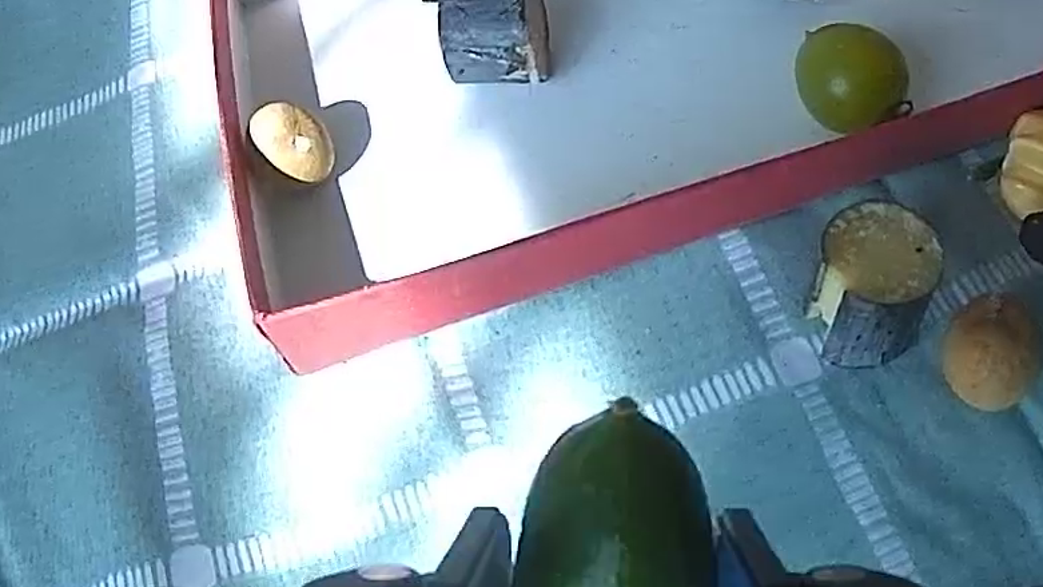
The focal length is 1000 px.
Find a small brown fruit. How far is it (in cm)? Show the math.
Pixel: (991, 346)
Edge pixels: (992, 294), (992, 411)
Size in the image = 411 - 294 = 117 px
Physical size: about 3.1 cm
Depth = focal length * physical size / size in the image = 1000 * 3.1 / 117 = 26.5 cm
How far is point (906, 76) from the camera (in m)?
0.298
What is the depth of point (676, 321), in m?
0.287
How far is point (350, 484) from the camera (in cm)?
26.5
